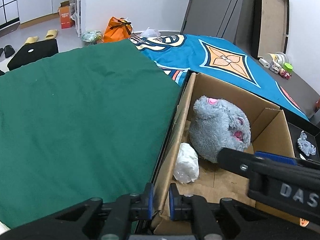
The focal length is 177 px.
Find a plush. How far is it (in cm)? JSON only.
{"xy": [220, 131], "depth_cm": 19.9}
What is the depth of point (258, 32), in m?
0.548
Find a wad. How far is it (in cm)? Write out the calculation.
Position in the image: (187, 163)
Endpoints: (183, 183), (192, 147)
Apparent size = sqrt((192 - 183)**2 + (183 - 147)**2) = 37 px
Physical size ~ 4.5 cm
Depth = focal length * physical size / apparent size = 177 * 4.5 / 37 = 21.5 cm
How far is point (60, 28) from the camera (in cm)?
130.8
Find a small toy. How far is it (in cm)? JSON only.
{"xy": [305, 145], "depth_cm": 30.1}
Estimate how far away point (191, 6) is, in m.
1.181
